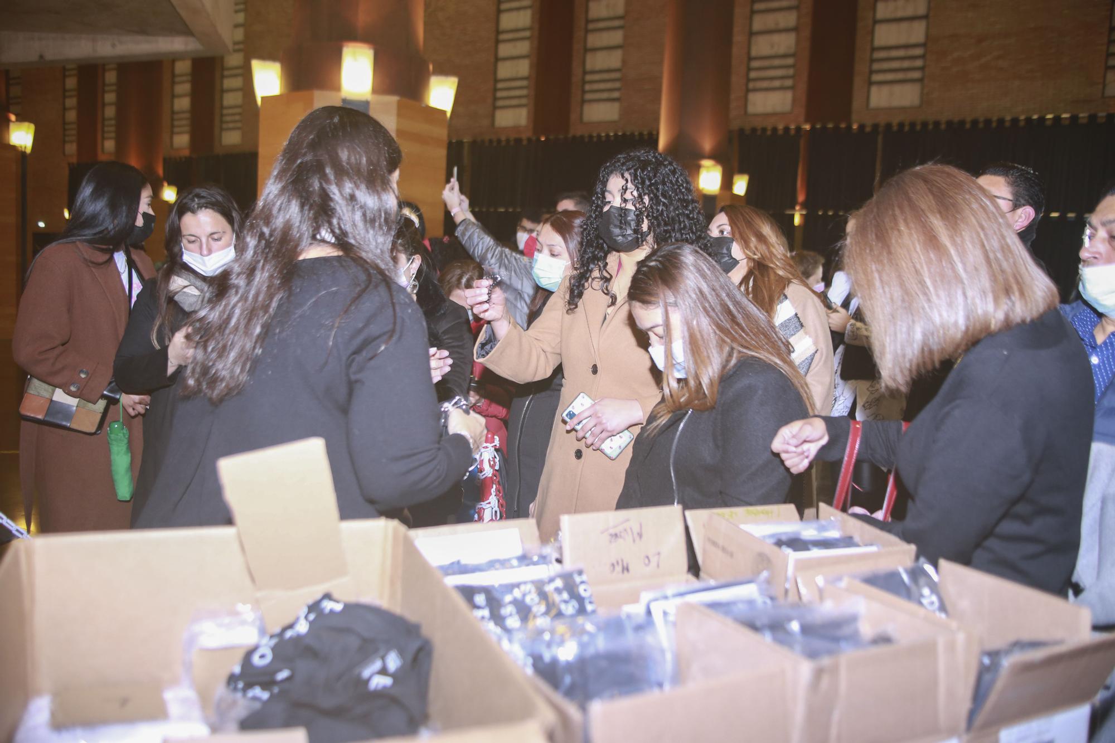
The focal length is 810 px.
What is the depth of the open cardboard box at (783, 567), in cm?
126.3
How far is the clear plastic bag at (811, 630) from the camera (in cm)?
101.9
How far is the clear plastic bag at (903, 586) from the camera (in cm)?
116.4
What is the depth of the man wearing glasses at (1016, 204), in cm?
278.7
